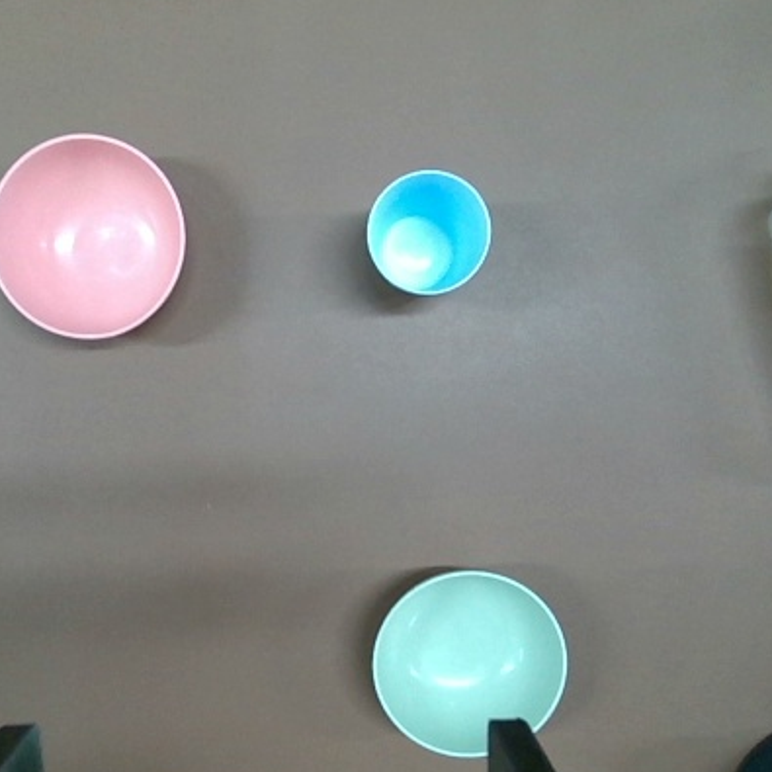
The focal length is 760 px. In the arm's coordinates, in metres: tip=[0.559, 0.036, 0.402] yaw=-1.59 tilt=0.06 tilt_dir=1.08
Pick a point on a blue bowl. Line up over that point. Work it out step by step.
Blue bowl: at (427, 235)
Going straight down, the gripper lands at: (329, 486)
Gap right in the image ≈ 0.073 m
Gap up in the image ≈ 0.181 m
Image right, in the arm's axes = (cos(yaw), sin(yaw)) = (cos(-1.59), sin(-1.59)) = (-0.019, -1.000)
Image up, in the arm's axes = (-sin(yaw), cos(yaw)) = (1.000, -0.019)
Move = gap right * image right + gap up * image up = 0.073 * (-0.019, -1.000) + 0.181 * (1.000, -0.019) = (0.180, -0.076) m
Target = tip + move = (0.559, 0.036) + (0.180, -0.076) = (0.739, -0.040) m
Length of the move = sqrt(0.180^2 + (-0.076)^2) = 0.195 m
Lined up already (within 0.02 m)? 0.195 >= 0.02, so no
